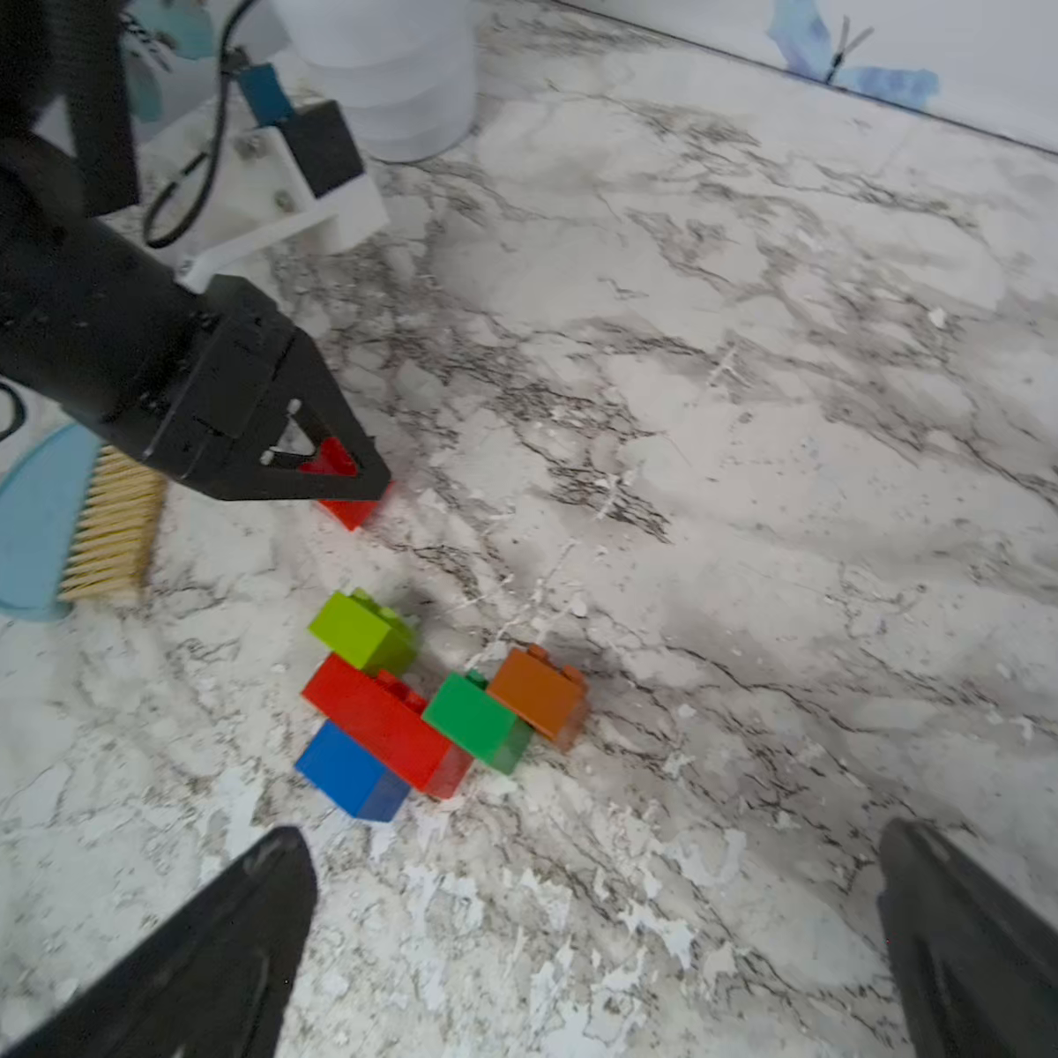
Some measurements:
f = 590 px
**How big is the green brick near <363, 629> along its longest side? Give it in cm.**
around 4.1 centimeters

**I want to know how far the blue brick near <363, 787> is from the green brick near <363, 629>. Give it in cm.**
around 5.6 centimeters

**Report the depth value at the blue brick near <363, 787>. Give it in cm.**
around 21.1 centimeters

